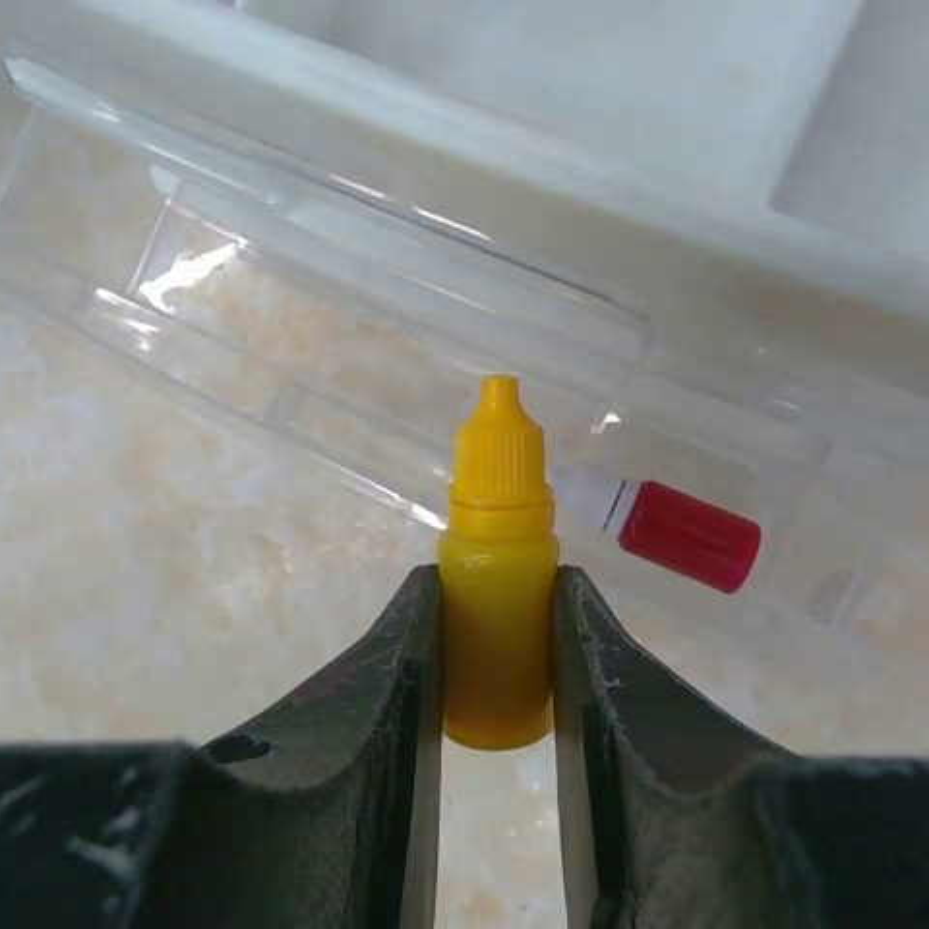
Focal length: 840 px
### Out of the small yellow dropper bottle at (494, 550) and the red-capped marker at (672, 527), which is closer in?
Going with the small yellow dropper bottle.

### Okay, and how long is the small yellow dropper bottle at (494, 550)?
Roughly 2.4 inches at its longest.

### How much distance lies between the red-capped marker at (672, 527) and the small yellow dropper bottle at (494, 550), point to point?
It's about 3.8 inches.

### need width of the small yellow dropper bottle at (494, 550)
About 0.7 inches.

